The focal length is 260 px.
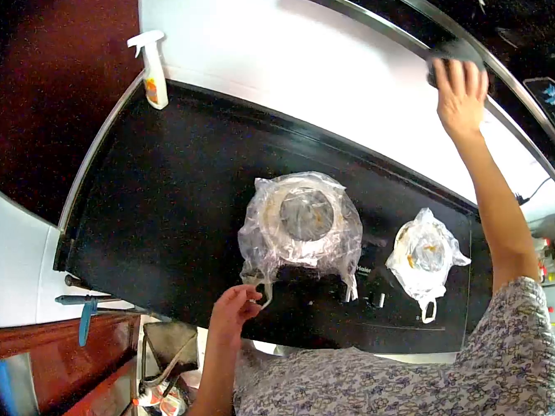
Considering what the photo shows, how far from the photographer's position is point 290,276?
626mm

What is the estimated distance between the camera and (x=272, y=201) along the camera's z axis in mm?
621

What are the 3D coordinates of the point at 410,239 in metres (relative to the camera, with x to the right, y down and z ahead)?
(0.381, 0.091, 0.656)

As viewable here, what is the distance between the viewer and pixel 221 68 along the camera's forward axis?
616 mm

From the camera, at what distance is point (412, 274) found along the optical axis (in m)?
0.639

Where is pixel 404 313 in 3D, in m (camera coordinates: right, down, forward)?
(0.367, 0.320, 0.641)

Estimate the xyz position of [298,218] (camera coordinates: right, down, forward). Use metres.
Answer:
(0.051, 0.025, 0.601)

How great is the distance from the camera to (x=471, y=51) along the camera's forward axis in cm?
21.9

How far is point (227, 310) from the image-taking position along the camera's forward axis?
1.314ft

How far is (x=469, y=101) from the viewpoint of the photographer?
282mm

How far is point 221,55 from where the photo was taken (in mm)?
590

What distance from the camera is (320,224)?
618 mm
